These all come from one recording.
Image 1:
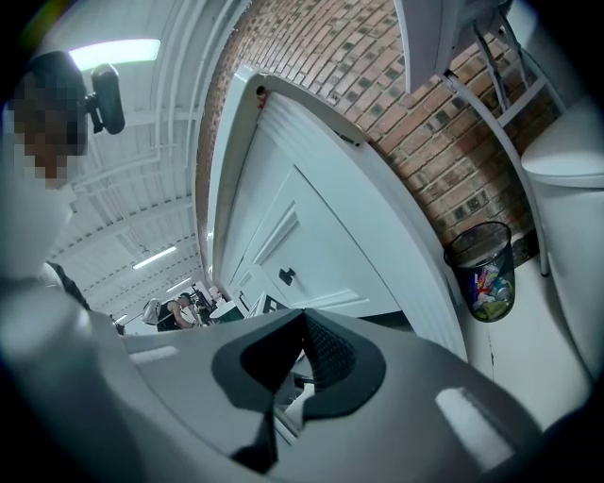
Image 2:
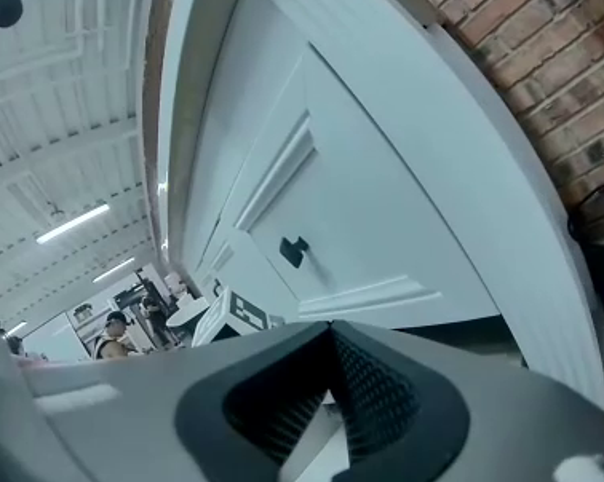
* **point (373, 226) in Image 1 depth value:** 13.1 cm
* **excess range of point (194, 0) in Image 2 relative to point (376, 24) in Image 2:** 3.7 cm
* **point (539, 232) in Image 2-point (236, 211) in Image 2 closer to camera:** point (539, 232) in Image 2
